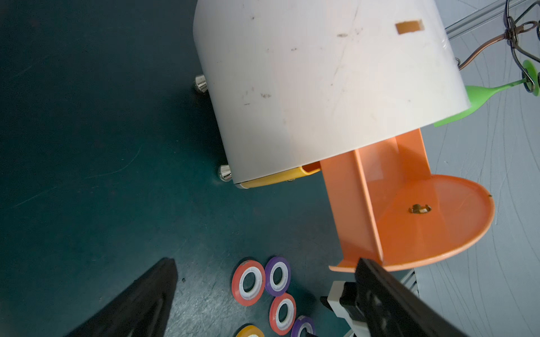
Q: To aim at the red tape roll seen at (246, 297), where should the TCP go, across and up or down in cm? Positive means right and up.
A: -2.9, -18.8
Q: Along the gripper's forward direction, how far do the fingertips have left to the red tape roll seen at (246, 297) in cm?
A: 9.4
